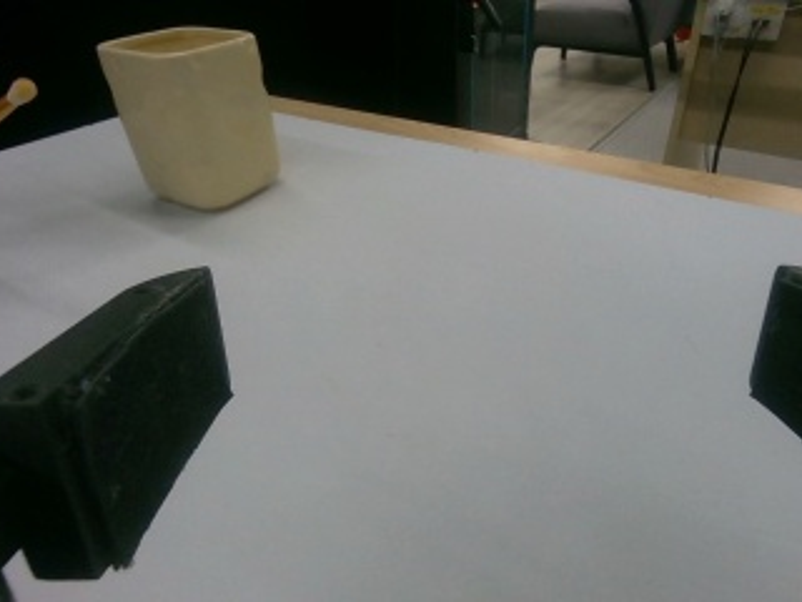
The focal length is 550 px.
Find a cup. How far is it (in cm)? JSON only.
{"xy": [184, 71], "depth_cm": 34.2}
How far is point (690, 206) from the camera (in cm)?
39.8
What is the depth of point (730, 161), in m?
1.49
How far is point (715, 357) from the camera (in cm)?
26.4
